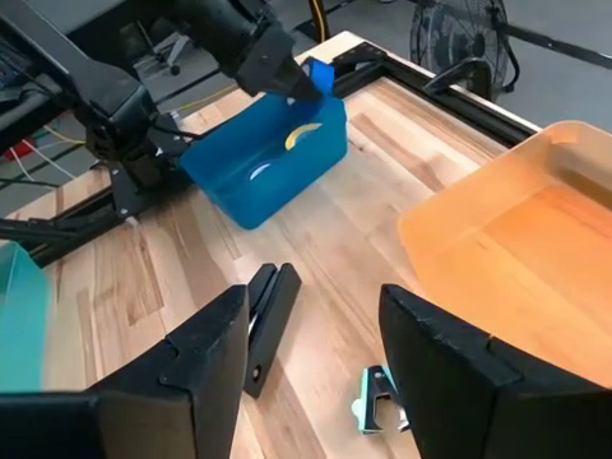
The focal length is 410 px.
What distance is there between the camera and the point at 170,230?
1.730 feet

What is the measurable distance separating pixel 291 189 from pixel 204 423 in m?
0.434

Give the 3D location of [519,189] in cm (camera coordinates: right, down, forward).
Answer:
(19.7, -3.7, 39.4)

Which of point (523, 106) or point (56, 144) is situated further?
point (56, 144)

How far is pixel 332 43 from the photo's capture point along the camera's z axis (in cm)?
74.8

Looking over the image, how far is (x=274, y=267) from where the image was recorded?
1.313ft

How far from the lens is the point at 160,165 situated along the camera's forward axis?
55.4 cm

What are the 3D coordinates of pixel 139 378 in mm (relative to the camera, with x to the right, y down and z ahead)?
(-25, 22, 60)

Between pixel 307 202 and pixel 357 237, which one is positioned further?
pixel 307 202

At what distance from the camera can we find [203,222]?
519 mm

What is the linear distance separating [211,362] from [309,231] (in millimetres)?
393

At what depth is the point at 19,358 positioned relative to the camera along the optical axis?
0.404 meters

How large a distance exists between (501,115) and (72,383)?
0.543 metres

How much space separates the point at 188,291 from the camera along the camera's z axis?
1.478 feet

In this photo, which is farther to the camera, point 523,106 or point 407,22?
point 407,22

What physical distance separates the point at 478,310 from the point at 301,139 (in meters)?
0.251

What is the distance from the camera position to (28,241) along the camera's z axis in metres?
0.519

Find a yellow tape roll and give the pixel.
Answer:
(295, 134)
